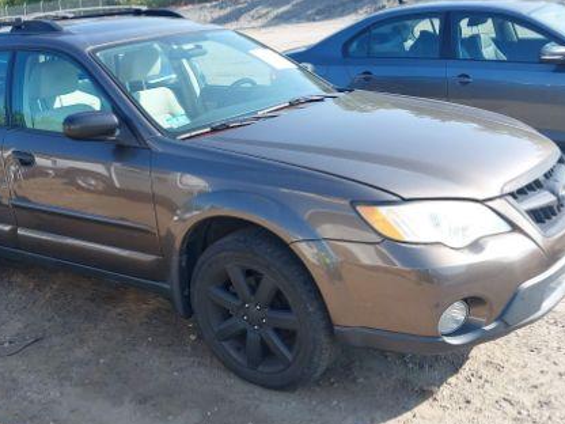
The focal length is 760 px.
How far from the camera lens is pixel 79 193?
4.20 meters

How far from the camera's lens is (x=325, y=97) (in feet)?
15.1

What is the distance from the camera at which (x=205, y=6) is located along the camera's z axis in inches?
1956

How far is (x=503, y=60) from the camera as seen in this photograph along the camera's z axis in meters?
7.02

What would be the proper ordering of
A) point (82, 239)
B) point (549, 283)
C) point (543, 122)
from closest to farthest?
point (549, 283), point (82, 239), point (543, 122)

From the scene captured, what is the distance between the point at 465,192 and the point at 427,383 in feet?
3.36

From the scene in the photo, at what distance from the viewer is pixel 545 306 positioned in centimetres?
347

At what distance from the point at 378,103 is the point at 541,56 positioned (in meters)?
2.81

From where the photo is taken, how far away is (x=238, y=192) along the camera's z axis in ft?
11.6

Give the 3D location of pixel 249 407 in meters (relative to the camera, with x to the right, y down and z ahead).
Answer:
(-0.16, 0.92, 3.64)

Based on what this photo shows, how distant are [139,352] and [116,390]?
15.5 inches

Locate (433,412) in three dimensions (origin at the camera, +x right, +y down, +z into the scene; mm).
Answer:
(682, 907, 3549)

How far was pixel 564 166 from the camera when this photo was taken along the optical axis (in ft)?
13.3

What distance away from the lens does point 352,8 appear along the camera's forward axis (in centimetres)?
4184

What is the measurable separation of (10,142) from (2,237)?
66 centimetres

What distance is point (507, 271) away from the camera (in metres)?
3.28

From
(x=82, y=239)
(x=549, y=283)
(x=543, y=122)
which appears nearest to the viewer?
(x=549, y=283)

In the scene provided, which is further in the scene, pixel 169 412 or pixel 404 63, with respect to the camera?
pixel 404 63

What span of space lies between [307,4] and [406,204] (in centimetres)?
4275

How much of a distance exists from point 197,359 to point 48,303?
142 centimetres

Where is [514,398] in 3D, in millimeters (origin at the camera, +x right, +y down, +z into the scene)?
(1056, 854, 3614)

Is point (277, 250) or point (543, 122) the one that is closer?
point (277, 250)

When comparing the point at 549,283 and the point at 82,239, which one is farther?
the point at 82,239
